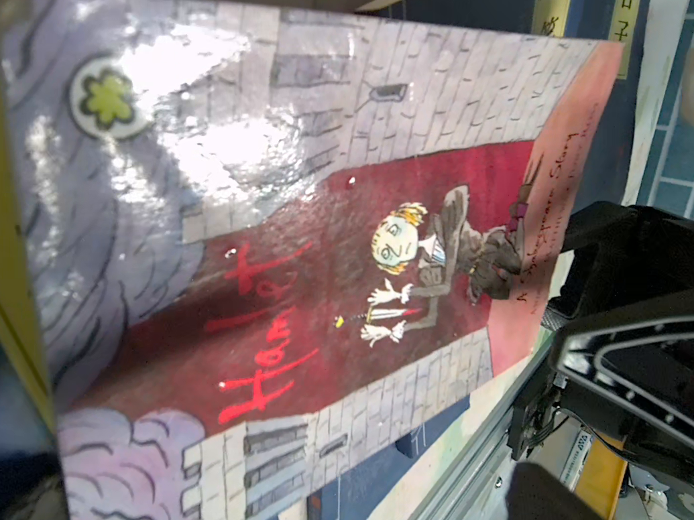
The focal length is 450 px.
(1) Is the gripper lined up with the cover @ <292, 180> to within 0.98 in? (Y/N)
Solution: N
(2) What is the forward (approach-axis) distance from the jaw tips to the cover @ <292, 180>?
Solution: About 0.025 m
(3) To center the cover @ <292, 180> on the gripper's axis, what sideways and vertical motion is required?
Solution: 0.001 m right, 0.051 m up
